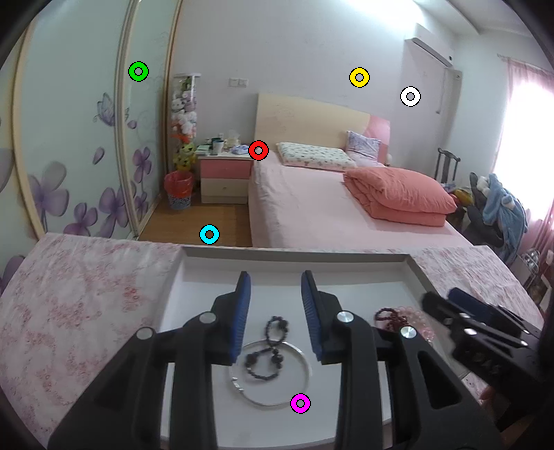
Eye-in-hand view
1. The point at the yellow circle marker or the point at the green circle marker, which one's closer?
The point at the green circle marker.
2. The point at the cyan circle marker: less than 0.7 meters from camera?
No.
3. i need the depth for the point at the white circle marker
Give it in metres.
1.85 meters.
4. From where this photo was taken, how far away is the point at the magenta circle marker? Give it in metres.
0.13 meters.
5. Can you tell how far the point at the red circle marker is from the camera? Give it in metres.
1.91 meters.
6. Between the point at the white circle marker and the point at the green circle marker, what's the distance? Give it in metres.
2.78 meters.
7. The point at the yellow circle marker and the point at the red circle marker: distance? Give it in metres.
1.36 meters.
